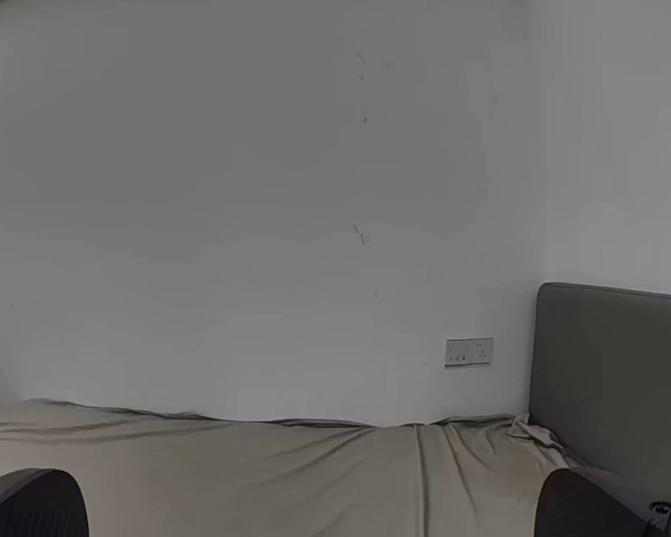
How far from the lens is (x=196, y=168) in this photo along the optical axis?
51.12 inches

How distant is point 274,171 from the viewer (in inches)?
51.63

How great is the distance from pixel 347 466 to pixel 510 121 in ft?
4.214

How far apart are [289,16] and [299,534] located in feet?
5.219

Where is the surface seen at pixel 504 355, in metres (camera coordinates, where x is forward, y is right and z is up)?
(1.366, 0.613, -0.310)

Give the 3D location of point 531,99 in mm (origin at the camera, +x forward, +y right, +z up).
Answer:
(1347, 745, 643)

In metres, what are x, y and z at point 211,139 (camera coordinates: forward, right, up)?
(1.298, -0.417, 0.444)

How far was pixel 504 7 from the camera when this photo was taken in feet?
4.378

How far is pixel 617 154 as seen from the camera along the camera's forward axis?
94.7cm

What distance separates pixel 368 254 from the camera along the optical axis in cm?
133.4

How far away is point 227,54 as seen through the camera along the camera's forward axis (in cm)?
129.1

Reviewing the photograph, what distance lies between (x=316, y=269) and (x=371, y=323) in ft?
0.837

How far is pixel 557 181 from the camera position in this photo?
1284 mm

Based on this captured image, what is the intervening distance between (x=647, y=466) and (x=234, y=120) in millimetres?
1560

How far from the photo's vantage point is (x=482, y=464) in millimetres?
1023

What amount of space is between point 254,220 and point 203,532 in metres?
0.940

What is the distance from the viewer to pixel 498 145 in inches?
52.94

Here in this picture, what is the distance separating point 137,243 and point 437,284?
1.044 m
